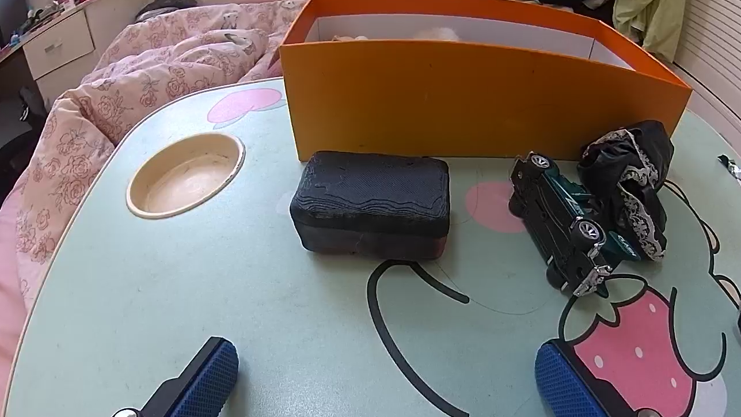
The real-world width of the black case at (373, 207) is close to 5.6 centimeters.
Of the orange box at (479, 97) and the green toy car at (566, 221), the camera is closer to the green toy car.
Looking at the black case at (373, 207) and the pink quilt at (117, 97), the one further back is the pink quilt.
